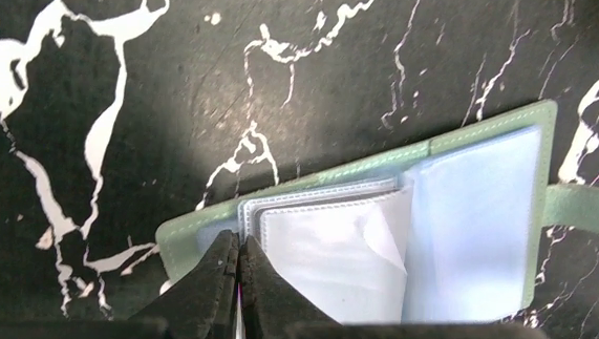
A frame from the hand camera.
Operator: How far away from the viewer does the surface at (189, 153) sit? Answer in mm. Roughly is fine.
Robot: Depth: 138 mm.
Operator: Need the farther of the surface at (538, 200) and the surface at (531, 7) from the camera.
Robot: The surface at (538, 200) is more distant.
Operator: Along the viewing direction, how far away is the surface at (356, 16)? Answer in mm. Roughly is fine.
Robot: That's 142 mm.
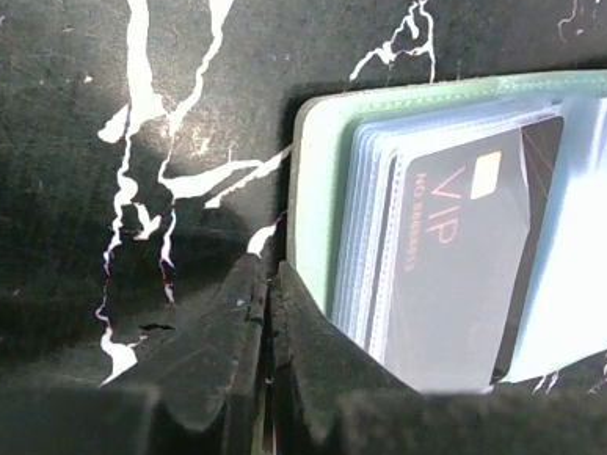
Operator: How far away from the viewer does the surface at (223, 192) sit? Answer in mm. Roughly is fine.
Robot: Depth: 144 mm.
Operator: Need the farther of the surface at (537, 83) and the surface at (193, 38) from the camera.
Robot: The surface at (537, 83) is more distant.
Operator: Along the viewing direction, how far away is the surface at (441, 58)? Answer in mm. Roughly is fine.
Robot: That's 158 mm.
